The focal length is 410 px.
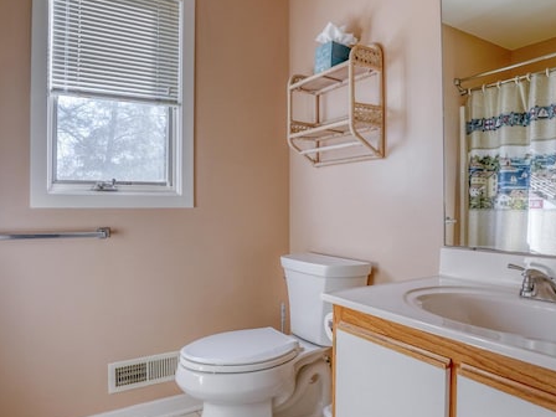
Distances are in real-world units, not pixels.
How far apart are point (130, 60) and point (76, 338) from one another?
130 cm

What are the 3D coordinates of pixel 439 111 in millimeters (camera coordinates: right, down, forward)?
(598, -359, 1523)

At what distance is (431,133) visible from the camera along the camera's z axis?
1556mm

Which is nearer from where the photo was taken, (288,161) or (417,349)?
(417,349)

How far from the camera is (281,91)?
7.64 feet

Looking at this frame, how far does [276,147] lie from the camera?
2311mm

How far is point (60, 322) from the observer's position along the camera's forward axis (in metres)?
1.77

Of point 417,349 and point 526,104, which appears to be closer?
point 417,349

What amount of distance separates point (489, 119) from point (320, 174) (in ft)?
2.85

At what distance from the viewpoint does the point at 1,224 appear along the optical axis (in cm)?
165

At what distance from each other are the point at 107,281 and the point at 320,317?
98cm

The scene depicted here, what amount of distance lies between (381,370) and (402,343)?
101mm

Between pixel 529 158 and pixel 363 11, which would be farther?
pixel 363 11

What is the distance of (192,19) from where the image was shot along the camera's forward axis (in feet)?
6.78

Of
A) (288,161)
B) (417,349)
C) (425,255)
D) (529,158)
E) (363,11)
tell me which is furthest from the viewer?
(288,161)

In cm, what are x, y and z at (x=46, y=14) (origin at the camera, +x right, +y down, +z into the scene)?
(-98, -82, 173)

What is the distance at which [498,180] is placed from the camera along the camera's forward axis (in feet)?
4.58

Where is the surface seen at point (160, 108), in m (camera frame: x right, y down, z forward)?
(-0.59, -0.50, 2.04)

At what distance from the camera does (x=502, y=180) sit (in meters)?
1.39

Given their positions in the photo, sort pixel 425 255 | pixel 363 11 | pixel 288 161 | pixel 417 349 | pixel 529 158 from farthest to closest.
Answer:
pixel 288 161 > pixel 363 11 > pixel 425 255 > pixel 529 158 > pixel 417 349

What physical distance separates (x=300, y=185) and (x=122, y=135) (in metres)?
0.95

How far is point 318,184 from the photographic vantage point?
2.14 meters

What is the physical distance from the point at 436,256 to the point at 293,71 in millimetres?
1339
